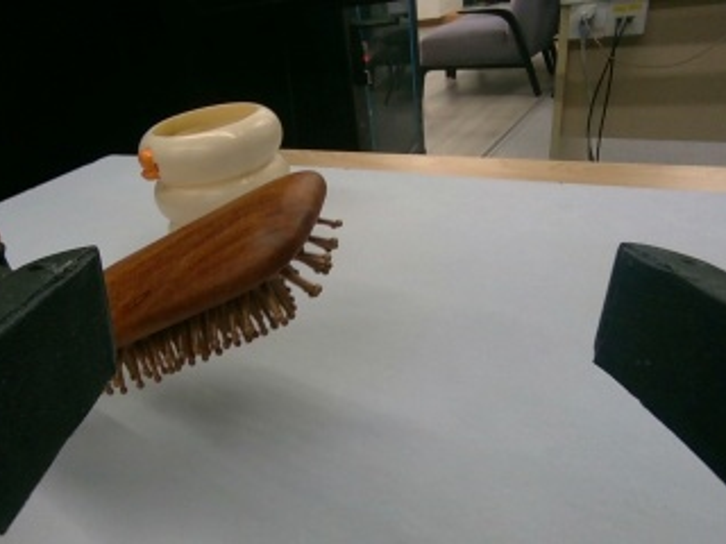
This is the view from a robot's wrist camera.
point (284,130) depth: 164 centimetres
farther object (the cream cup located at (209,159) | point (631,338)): the cream cup located at (209,159)
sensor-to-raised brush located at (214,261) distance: 17 centimetres
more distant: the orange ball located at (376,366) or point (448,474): can't see any orange ball
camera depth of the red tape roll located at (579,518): red tape roll not found
